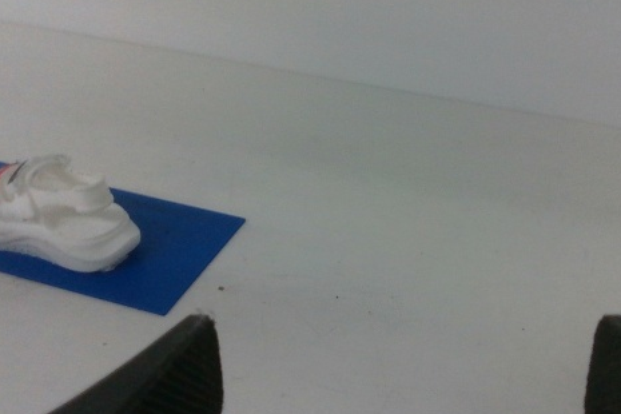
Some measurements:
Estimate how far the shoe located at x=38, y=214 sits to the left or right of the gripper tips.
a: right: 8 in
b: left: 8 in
b
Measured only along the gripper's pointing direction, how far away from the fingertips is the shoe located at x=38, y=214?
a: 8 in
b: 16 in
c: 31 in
a
